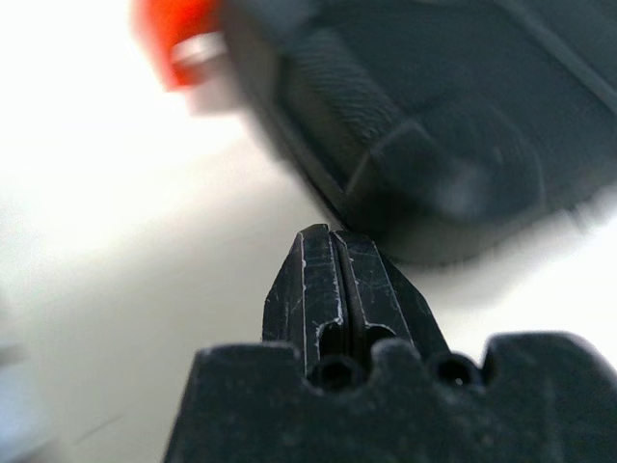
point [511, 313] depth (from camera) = 124 millimeters
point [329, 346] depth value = 63 millimeters
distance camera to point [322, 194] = 113 millimeters
